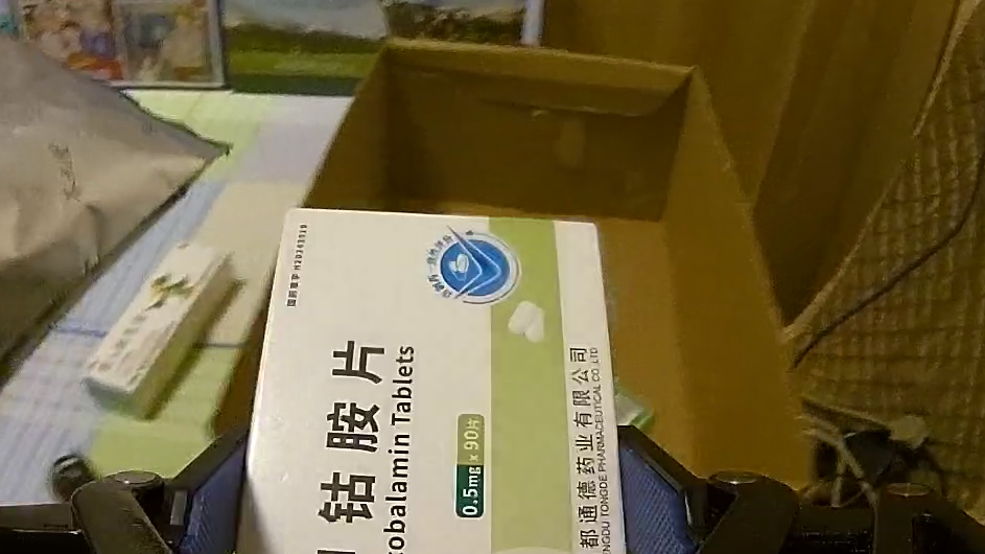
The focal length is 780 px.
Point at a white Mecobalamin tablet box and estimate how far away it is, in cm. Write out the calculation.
Pixel: (431, 494)
Edges: (250, 438), (616, 447)
Size in pixels = √((616 - 250)² + (447 - 438)²) = 366 px
Physical size ≈ 6.3 cm
Depth = focal length × physical size / size in pixels = 780 × 6.3 / 366 = 13.4 cm
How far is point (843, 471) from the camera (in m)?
0.720
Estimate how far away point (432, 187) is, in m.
0.575
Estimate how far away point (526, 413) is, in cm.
13.3
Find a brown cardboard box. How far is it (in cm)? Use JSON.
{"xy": [617, 145], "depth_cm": 52.9}
